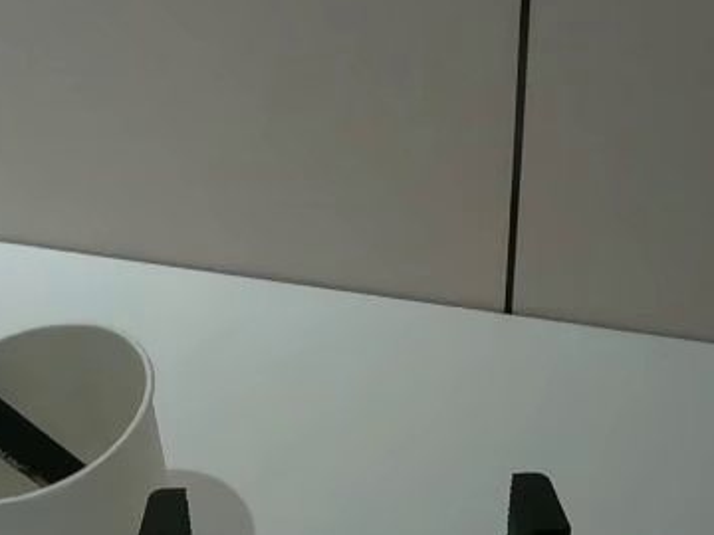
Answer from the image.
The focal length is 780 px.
> What is the depth value of the spot at pixel (121, 44)? Measure in mm.
433 millimeters
> What is the depth value of the spot at pixel (707, 203)? Measure in mm.
390 millimeters
> What is the depth value of the spot at pixel (258, 179)? Measure in mm.
463 millimeters
> What is the depth value of the spot at pixel (68, 201)? Measure in mm.
520 millimeters
> What is the depth value of the spot at pixel (584, 242)? Measure in mm.
425 millimeters
> What is the depth value of the spot at pixel (490, 502)? Measure in mm.
373 millimeters
> Could you estimate how far the spot at pixel (28, 395) is from the camera? Measure in mm.
310 millimeters
